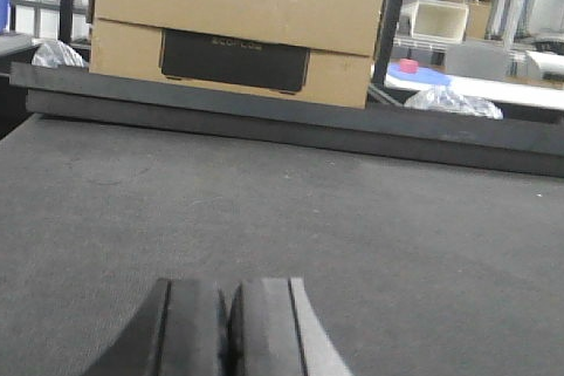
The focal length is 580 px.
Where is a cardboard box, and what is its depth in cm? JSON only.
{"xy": [191, 16], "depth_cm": 89.5}
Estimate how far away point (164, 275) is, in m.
0.506
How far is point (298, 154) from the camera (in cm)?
90.8
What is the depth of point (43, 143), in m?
0.804
